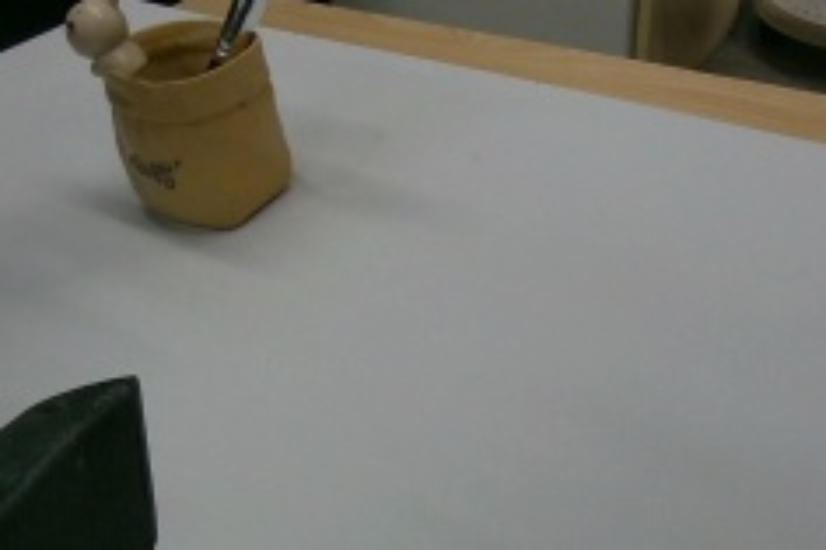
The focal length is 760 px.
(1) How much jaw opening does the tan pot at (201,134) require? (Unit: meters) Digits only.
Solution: 0.076
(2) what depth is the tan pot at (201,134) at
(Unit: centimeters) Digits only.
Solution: 34.0
